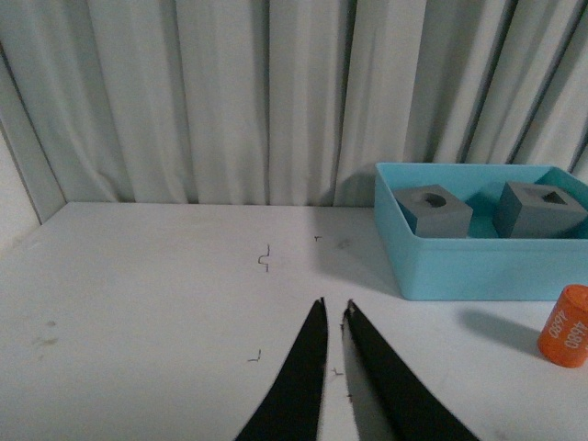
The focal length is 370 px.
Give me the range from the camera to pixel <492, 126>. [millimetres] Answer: 594 mm
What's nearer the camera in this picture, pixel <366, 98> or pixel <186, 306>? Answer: pixel <186, 306>
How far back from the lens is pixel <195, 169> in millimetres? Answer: 645 mm
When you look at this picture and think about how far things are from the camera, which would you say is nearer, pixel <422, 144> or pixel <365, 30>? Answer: pixel <365, 30>
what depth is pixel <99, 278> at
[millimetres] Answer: 513 mm
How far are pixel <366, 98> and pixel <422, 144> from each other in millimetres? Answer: 144 mm
